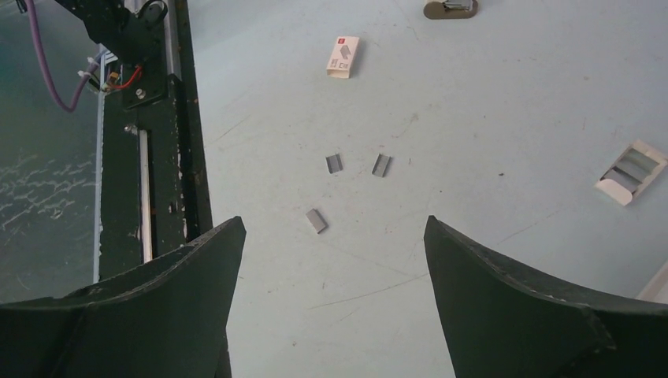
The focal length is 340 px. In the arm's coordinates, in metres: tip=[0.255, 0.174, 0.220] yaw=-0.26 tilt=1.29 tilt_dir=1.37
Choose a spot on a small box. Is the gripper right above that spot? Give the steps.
Small box: pixel (343, 57)
Where the gripper would land: (377, 283)
Gap right in the picture ≈ -0.027 m
Gap up in the picture ≈ 0.276 m
Picture right, in the arm's axes = (cos(yaw), sin(yaw)) = (cos(-0.26), sin(-0.26)) = (0.966, -0.257)
Picture up, in the arm's axes = (-sin(yaw), cos(yaw)) = (0.257, 0.966)
Move = gap right × picture right + gap up × picture up = -0.027 × (0.966, -0.257) + 0.276 × (0.257, 0.966) = (0.045, 0.274) m
Goal = tip + move = (0.255, 0.174) + (0.045, 0.274) = (0.300, 0.448) m
Length of the move = √(0.045² + 0.274²) = 0.278 m
Lined up (within 0.02 m)? 0.278 ≥ 0.02, so no
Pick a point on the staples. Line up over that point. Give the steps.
Staples: pixel (335, 163)
Where the gripper would land: (377, 283)
Gap right in the picture ≈ -0.042 m
Gap up in the picture ≈ 0.138 m
Picture right, in the arm's axes = (cos(yaw), sin(yaw)) = (cos(-0.26), sin(-0.26)) = (0.966, -0.257)
Picture up, in the arm's axes = (-sin(yaw), cos(yaw)) = (0.257, 0.966)
Move = gap right × picture right + gap up × picture up = -0.042 × (0.966, -0.257) + 0.138 × (0.257, 0.966) = (-0.005, 0.144) m
Goal = tip + move = (0.255, 0.174) + (-0.005, 0.144) = (0.250, 0.318) m
Length of the move = √((-0.005)² + 0.144²) = 0.144 m
Lined up to begin with (within 0.02 m)? 0.144 ≥ 0.02, so no
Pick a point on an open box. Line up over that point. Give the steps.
Open box: pixel (630, 172)
Where the gripper would land: (377, 283)
Gap right in the picture ≈ 0.248 m
Gap up in the picture ≈ 0.094 m
Picture right, in the arm's axes = (cos(yaw), sin(yaw)) = (cos(-0.26), sin(-0.26)) = (0.966, -0.257)
Picture up, in the arm's axes = (-sin(yaw), cos(yaw)) = (0.257, 0.966)
Move = gap right × picture right + gap up × picture up = 0.248 × (0.966, -0.257) + 0.094 × (0.257, 0.966) = (0.264, 0.027) m
Goal = tip + move = (0.255, 0.174) + (0.264, 0.027) = (0.519, 0.201) m
Length of the move = √(0.264² + 0.027²) = 0.265 m
Lined up to begin with (within 0.02 m)? 0.265 ≥ 0.02, so no
